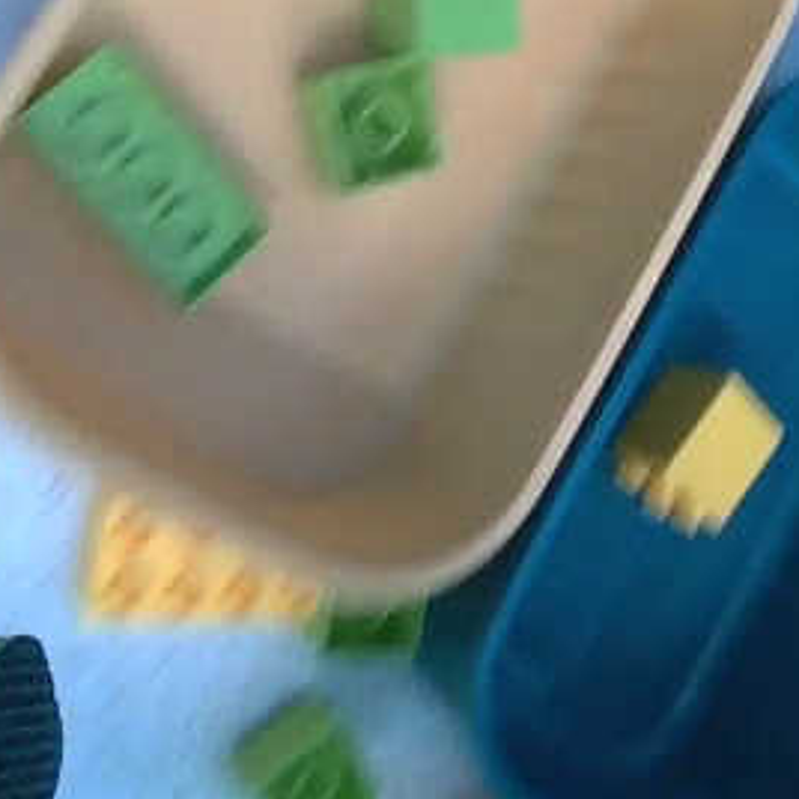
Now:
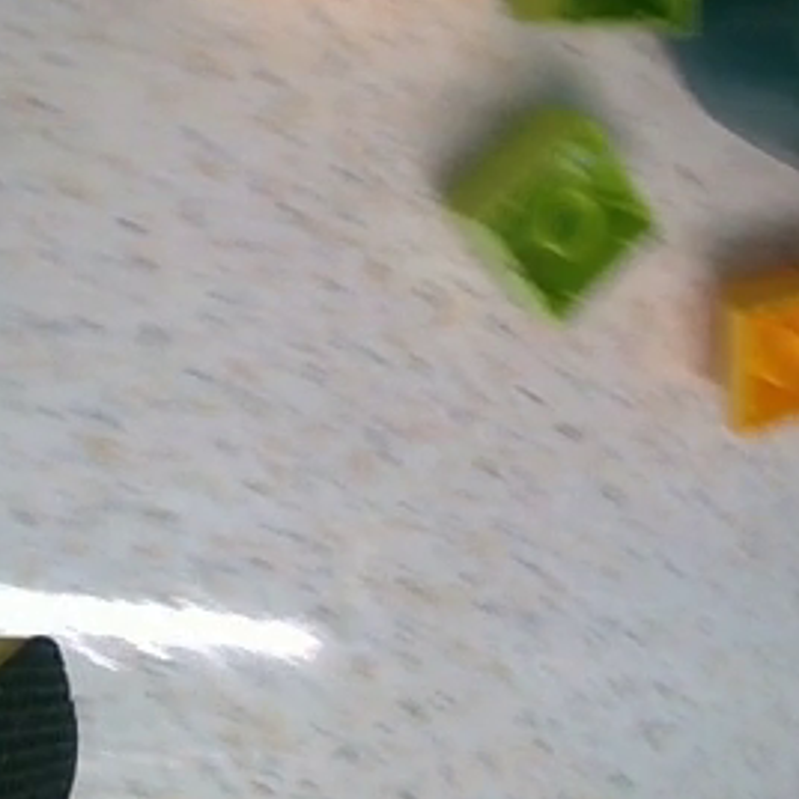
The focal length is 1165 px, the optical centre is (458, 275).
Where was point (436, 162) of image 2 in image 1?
[229, 738]
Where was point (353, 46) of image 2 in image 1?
[182, 654]
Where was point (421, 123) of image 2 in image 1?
[223, 706]
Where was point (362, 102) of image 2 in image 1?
[182, 692]
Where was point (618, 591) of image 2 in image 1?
out of view
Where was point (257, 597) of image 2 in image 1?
out of view
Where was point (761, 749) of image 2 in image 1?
out of view
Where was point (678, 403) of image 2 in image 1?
out of view
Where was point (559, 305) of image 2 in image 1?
out of view
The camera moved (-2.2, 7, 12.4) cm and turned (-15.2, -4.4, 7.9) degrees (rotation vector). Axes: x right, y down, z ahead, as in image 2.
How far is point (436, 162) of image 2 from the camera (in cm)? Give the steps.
In image 1: (229, 738)
Lens distortion: small
With the camera's turn undone = (229, 738) rotated by (15.2, 4.4, -7.9) degrees = (373, 424)
Parallax in y = 424 - 162 = 262 px
Pixels from centre = 424 - 275 = 149 px
Depth = (focal length * move down - pixels from centre * move ahead) / parallax = (1165 * 7 - 149 * 12.4) / 262 = (8155 - 1847.6) / 262 = 6307.4 / 262 = 24.1 cm
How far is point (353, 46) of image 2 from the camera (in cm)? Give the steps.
In image 1: (182, 654)
Lens distortion: small
With the camera's turn undone = (182, 654) rotated by (15.2, 4.4, -7.9) degrees = (317, 356)
Parallax in y = 356 - 46 = 310 px
Pixels from centre = 356 - 275 = 81 px
Depth = (focal length * move down - pixels from centre * move ahead) / parallax = (1165 * 7 - 81 * 12.4) / 310 = (8155 - 1004.4) / 310 = 7150.6 / 310 = 23.1 cm
